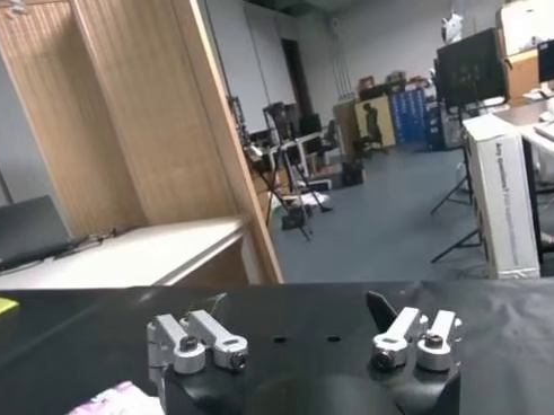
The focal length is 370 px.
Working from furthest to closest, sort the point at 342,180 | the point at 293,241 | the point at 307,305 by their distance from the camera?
the point at 342,180 → the point at 293,241 → the point at 307,305

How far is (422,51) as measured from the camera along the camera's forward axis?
7.534 metres

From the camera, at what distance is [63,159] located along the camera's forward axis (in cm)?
218.3

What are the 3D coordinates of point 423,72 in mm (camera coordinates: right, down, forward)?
(3001, -2754, 7597)

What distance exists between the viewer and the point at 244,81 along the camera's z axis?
7.305 metres

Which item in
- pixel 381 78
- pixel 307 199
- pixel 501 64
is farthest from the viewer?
pixel 381 78

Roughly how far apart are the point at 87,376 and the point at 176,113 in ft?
4.407

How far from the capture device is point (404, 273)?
233.1cm

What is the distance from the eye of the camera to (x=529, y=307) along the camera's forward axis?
436mm

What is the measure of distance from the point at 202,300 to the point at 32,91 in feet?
6.821

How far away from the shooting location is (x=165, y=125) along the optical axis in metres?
1.732

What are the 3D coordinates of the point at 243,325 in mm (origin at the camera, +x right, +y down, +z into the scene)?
(-53, 185, 579)

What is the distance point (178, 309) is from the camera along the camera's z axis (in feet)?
2.297

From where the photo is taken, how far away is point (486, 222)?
1211 millimetres

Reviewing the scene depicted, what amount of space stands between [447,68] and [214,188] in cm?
140.7

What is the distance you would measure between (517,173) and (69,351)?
1.191 metres

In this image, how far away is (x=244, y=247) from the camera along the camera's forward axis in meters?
1.404

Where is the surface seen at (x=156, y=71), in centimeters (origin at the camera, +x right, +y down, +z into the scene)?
(-53.9, -60.6, 167.0)

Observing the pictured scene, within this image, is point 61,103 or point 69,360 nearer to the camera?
point 69,360

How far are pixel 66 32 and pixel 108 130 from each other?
570mm

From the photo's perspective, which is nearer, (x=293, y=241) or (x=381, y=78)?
(x=293, y=241)

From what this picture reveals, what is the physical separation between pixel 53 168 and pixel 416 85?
7.067 metres

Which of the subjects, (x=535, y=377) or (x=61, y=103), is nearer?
(x=535, y=377)
